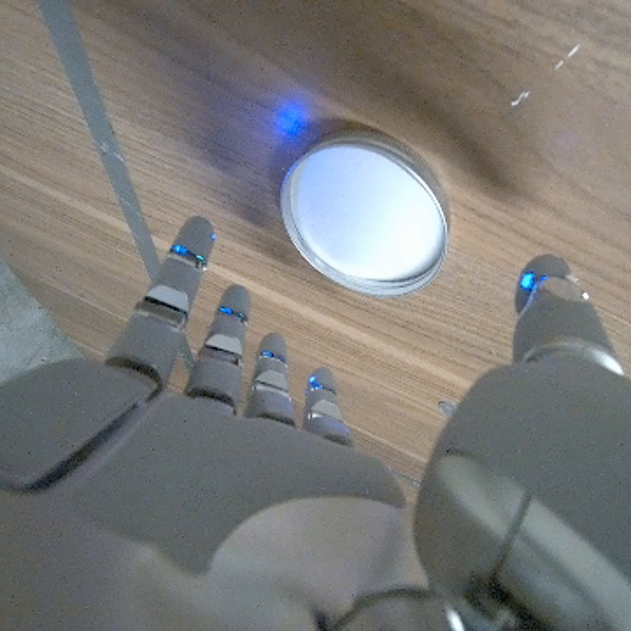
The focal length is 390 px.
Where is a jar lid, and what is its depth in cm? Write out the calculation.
Location: (365, 214)
Endpoints: (306, 153), (432, 280)
Size in pixels = sqrt((432 - 306)^2 + (280 - 153)^2) = 179 px
True size: about 8.0 cm
Distance from the camera = focal length * true size / size in pixels = 390 * 8.0 / 179 = 17.4 cm
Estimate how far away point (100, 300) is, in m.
0.408
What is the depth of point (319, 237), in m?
0.205
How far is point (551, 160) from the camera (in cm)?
14.1
